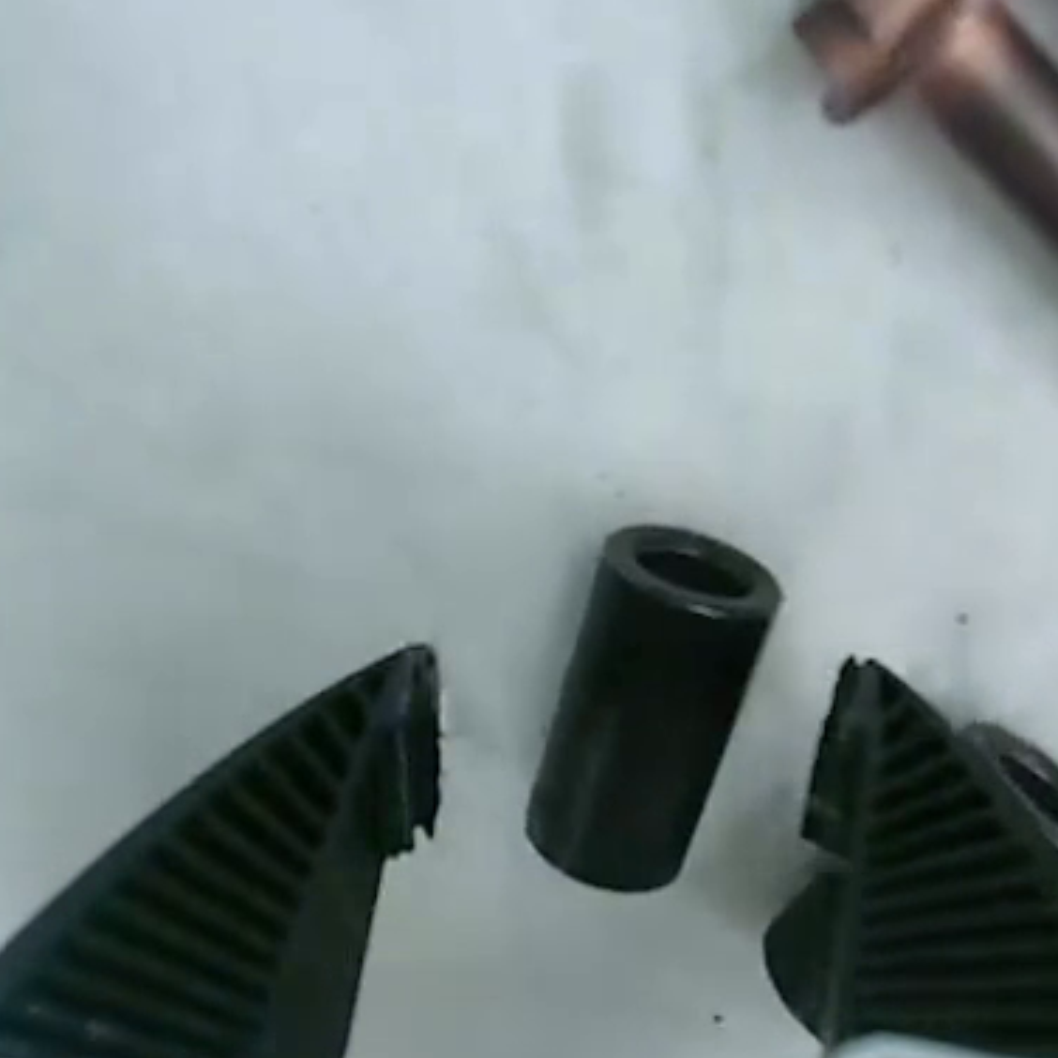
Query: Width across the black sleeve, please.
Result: My estimate is 0.020 metres.
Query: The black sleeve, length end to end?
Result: Roughly 0.043 metres.
